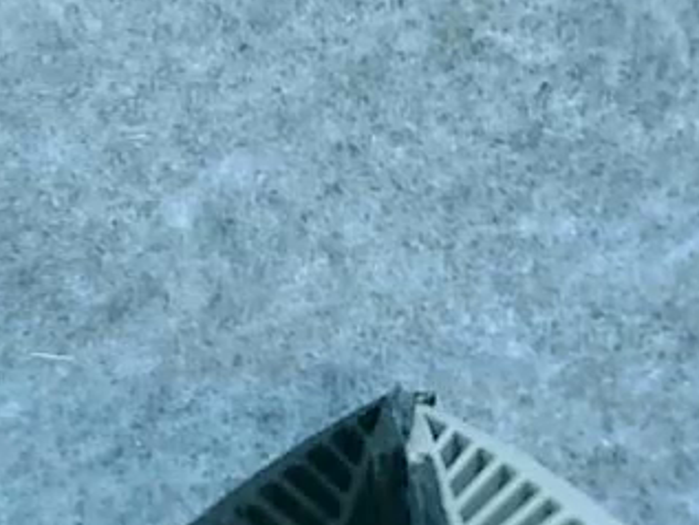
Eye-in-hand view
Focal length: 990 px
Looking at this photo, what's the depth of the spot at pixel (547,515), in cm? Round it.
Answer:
10 cm.
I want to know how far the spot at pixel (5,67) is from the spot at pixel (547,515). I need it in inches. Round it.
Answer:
4 in.
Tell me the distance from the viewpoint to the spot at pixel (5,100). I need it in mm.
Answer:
154 mm.
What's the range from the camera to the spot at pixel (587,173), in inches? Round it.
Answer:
5 in.
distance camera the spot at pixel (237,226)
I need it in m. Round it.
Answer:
0.14 m.
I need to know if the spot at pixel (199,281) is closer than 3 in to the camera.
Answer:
No.
